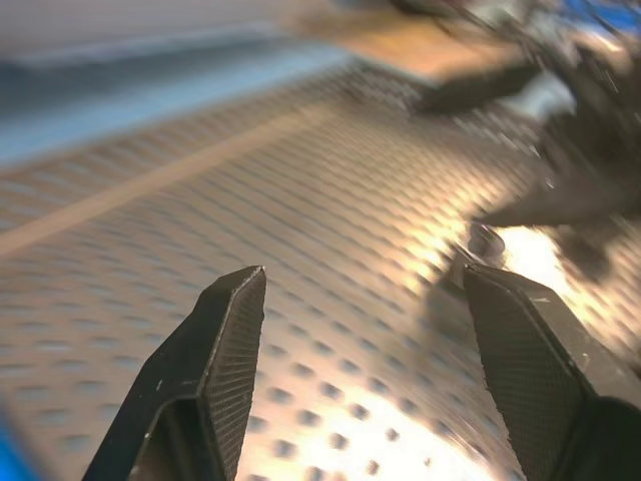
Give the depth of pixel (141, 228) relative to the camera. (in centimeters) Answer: ~22.9 cm.
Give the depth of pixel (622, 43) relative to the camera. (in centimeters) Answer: ~17.6 cm.
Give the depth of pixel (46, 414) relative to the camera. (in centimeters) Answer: ~14.3 cm.
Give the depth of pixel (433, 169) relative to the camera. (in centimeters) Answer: ~32.5 cm.
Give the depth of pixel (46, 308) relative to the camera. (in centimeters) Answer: ~17.9 cm.
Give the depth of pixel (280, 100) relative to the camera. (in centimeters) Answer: ~34.8 cm.
